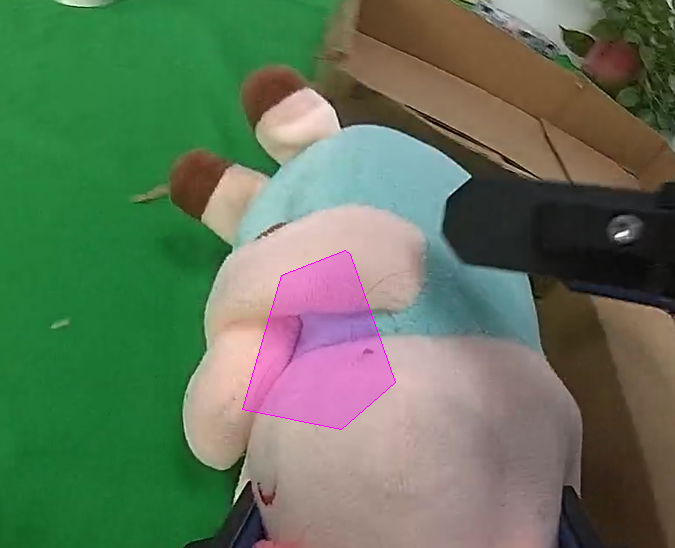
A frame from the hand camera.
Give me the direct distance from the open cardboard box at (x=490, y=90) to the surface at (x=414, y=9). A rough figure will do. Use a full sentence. The estimated distance from the surface at (x=414, y=9) to the open cardboard box at (x=490, y=90) is 136 mm.
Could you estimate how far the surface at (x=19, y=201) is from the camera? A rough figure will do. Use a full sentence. Relative to the camera, the surface at (x=19, y=201) sits at a depth of 217 mm.
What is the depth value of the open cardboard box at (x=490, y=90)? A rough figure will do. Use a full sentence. In camera coordinates, the open cardboard box at (x=490, y=90) has a depth of 593 mm.
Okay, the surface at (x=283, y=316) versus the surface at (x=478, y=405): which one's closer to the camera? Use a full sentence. In the comparison between the surface at (x=283, y=316) and the surface at (x=478, y=405), the closer to the camera is the surface at (x=478, y=405).
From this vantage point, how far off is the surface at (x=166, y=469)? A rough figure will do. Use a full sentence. The image puts the surface at (x=166, y=469) at a depth of 166 mm.
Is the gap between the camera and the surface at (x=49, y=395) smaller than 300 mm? Yep.
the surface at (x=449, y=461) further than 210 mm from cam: Nope.
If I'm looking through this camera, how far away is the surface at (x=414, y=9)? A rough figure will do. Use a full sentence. The distance from the camera to the surface at (x=414, y=9) is 532 mm.
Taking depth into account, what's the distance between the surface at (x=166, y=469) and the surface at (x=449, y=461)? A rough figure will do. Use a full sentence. As the crow flies, the surface at (x=166, y=469) to the surface at (x=449, y=461) is 115 mm.
